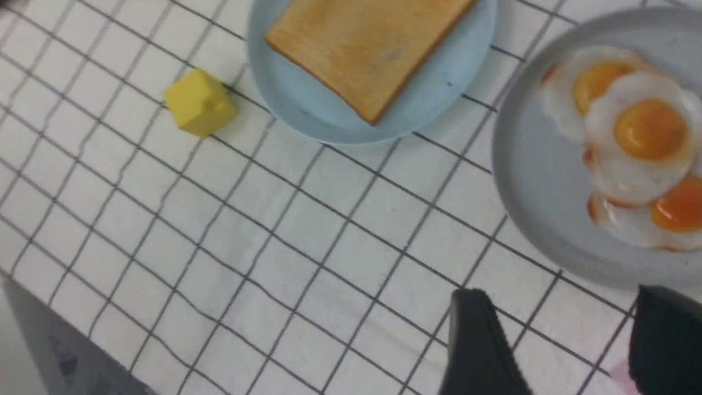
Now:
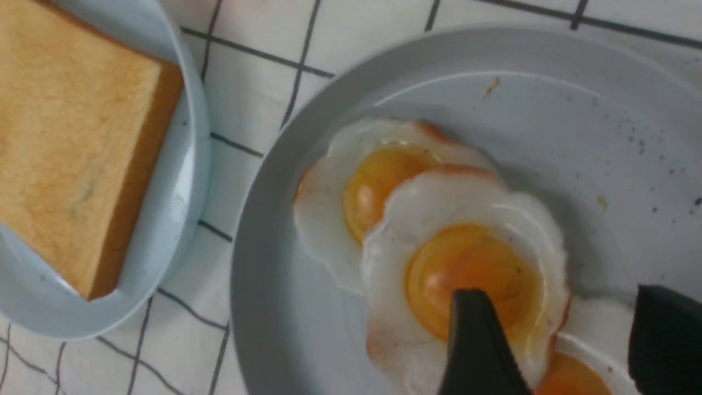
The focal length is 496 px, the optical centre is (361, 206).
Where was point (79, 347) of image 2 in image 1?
[330, 161]
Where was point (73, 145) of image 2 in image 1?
[387, 25]
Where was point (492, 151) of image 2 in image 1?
[667, 71]
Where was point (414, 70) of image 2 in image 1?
[632, 22]
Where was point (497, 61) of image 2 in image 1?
[679, 26]
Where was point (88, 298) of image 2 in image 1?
[370, 122]
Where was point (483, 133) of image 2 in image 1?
[663, 62]
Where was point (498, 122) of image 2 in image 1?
[672, 58]
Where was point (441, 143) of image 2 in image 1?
[641, 62]
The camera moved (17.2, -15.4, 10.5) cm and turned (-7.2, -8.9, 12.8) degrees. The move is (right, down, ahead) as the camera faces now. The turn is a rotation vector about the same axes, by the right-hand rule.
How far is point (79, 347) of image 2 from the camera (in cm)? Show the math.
Match in image 1: (330, 161)
Lens distortion: small
With the camera's turn undone = (330, 161) rotated by (7.2, 8.9, -12.8) degrees = (390, 97)
Parallax in x = 390 - 79 = 311 px
Pixels from centre = 390 - 361 = 29 px
Depth = (focal length * move right - pixels from centre * move ahead) / parallax = (496 * 17.2 - 29 * 10.5) / 311 = (8531.2 - 304.5) / 311 = 8226.7 / 311 = 26.5 cm
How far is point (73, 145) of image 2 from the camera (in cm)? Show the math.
Match in image 1: (387, 25)
Lens distortion: small
With the camera's turn undone = (387, 25) rotated by (7.2, 8.9, -12.8) degrees = (417, -63)
Parallax in x = 417 - 73 = 344 px
Pixels from centre = 417 - 361 = 56 px
Depth = (focal length * move right - pixels from centre * move ahead) / parallax = (496 * 17.2 - 56 * 10.5) / 344 = (8531.2 - 588) / 344 = 7943.2 / 344 = 23.1 cm
